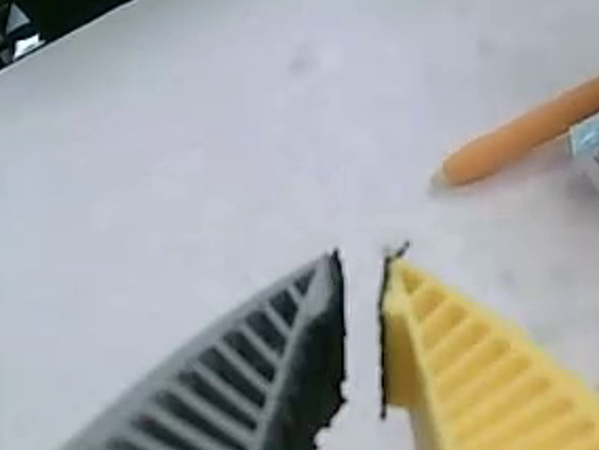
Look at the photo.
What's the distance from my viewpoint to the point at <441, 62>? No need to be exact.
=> About 331 mm.
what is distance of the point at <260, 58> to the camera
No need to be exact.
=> 381 mm.
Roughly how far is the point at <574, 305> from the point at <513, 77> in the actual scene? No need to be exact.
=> Close to 97 mm.
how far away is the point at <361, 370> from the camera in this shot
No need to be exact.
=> About 257 mm.
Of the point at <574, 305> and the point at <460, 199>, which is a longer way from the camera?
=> The point at <460, 199>, I'd say.
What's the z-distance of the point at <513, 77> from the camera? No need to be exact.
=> It's roughly 310 mm from the lens.
